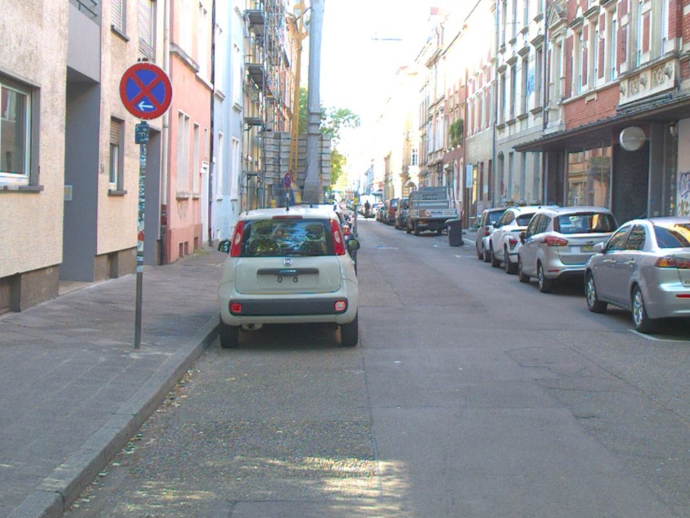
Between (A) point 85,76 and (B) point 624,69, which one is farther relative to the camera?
(B) point 624,69

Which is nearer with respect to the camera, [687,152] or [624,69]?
[687,152]

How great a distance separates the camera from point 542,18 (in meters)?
39.3

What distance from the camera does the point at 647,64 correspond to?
25476 millimetres

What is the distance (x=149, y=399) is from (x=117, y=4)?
12.1 metres

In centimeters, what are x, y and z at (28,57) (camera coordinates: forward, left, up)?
(1269, 401, 243)

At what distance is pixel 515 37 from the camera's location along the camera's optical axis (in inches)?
1773

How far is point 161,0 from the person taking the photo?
73.8 ft

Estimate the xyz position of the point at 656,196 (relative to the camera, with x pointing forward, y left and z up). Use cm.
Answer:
(2425, -749, 143)

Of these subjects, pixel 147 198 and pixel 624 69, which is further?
pixel 624 69

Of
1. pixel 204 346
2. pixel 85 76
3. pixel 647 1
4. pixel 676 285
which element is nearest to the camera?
pixel 204 346

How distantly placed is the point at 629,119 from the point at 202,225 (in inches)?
499

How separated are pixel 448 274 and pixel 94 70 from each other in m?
10.1

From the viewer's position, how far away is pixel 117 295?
51.0 ft

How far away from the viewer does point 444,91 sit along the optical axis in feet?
245

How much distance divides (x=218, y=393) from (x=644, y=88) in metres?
19.9

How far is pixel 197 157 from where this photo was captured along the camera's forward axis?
29.4 meters

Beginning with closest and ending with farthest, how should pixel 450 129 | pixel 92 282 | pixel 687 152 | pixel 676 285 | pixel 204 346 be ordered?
pixel 204 346, pixel 676 285, pixel 92 282, pixel 687 152, pixel 450 129

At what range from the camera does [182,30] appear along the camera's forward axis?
25.1 m

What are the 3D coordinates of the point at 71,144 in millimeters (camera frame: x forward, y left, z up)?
(16930, 4607, 1837)

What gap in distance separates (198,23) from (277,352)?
1769 cm

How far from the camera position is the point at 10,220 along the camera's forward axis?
12.2 metres

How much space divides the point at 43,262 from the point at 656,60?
55.1 feet
